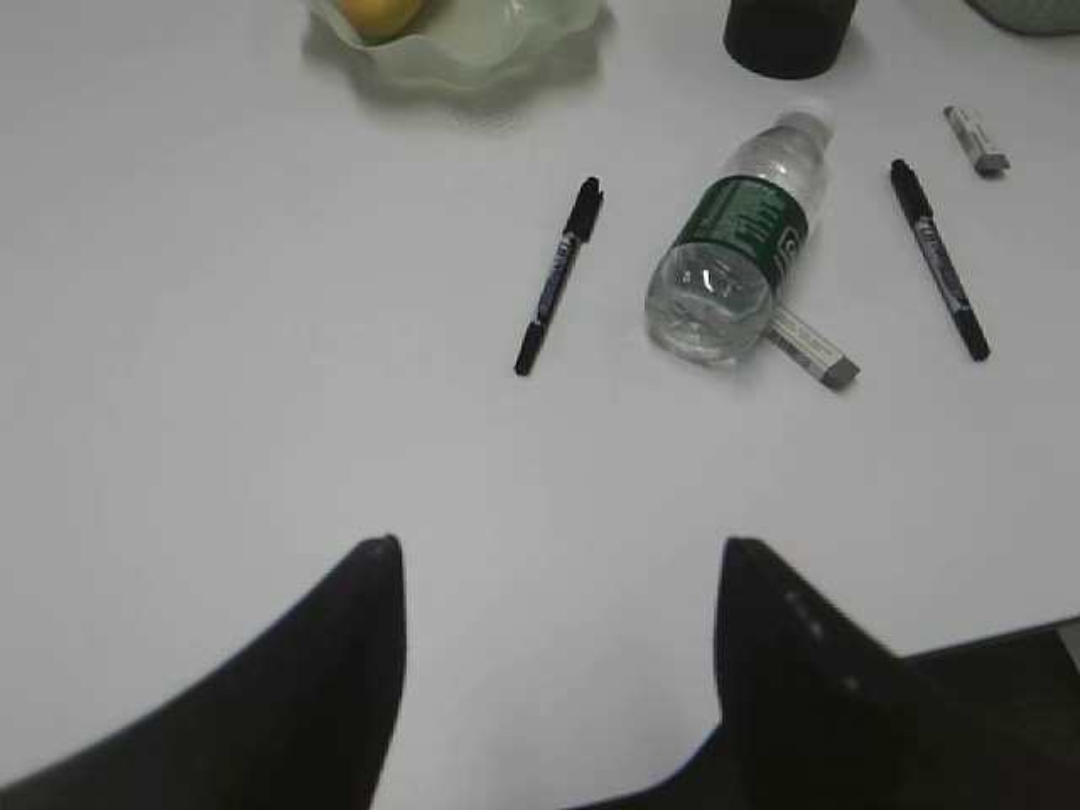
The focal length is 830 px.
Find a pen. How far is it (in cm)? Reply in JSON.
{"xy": [905, 184], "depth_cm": 48.8}
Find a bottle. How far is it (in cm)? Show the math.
Location: (718, 282)
Endpoints: (699, 206), (795, 254)
Apparent size = √((795 - 699)² + (254 - 206)²) = 107 px
True size ≈ 5.3 cm
Distance = focal length × true size / apparent size = 830 × 5.3 / 107 = 41.1 cm
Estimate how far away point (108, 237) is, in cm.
46.4
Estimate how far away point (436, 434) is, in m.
0.397
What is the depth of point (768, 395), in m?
0.413
